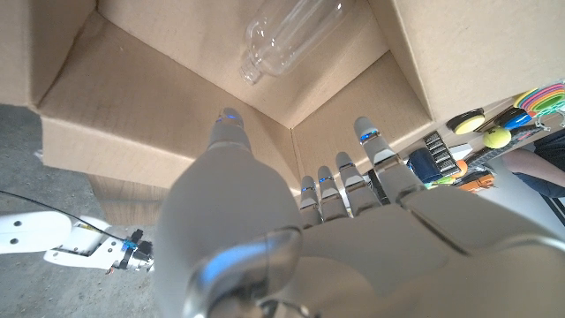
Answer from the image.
Q1. What's the z-distance of the point at <186, 60> from the camera?
A1. 25.4 cm

Q2. Please identify which of the point at <212, 52> and the point at <103, 49> is nearest the camera.
A2. the point at <103, 49>

Q3. Point to the bottle, then give the depth in cm. If it isn't there, say "skip".
A3. <287, 35>, 24.7 cm

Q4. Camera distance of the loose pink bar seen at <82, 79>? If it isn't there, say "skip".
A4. skip

